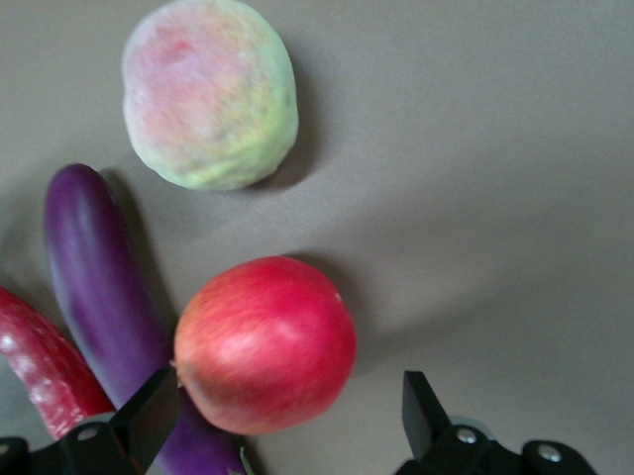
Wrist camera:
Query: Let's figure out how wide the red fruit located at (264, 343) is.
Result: 7.6 centimeters
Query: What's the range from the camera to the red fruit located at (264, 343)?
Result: 15.1 centimeters
